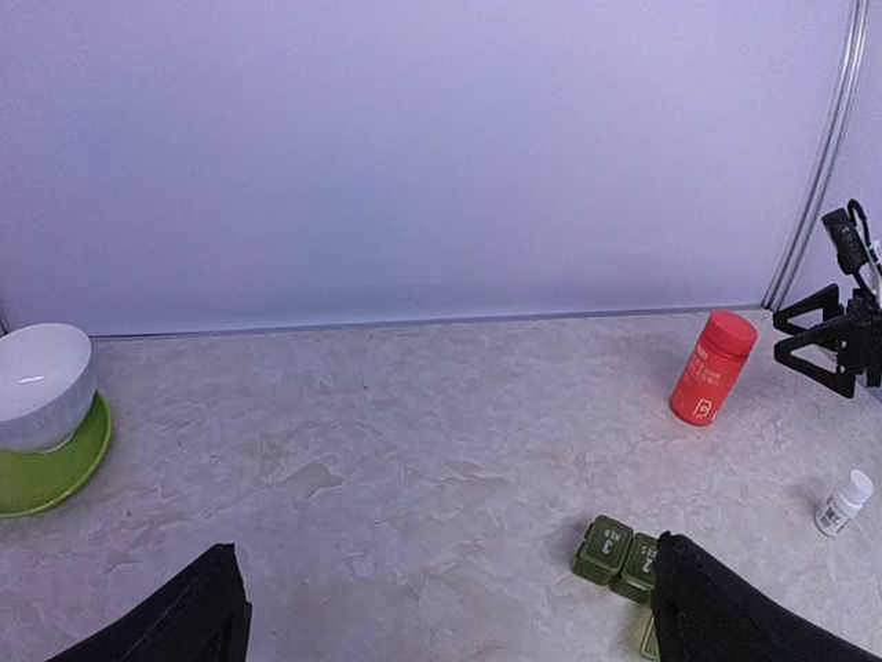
Measured against the red bottle at [726, 338], the white bowl at [47, 371] falls to the left in the image.
To place the green saucer at [37, 482] at the red bottle at [726, 338], the robot would have to move it horizontally to the right in the image.
Camera depth of the red bottle at [726, 338] relative to the green saucer at [37, 482]: farther.
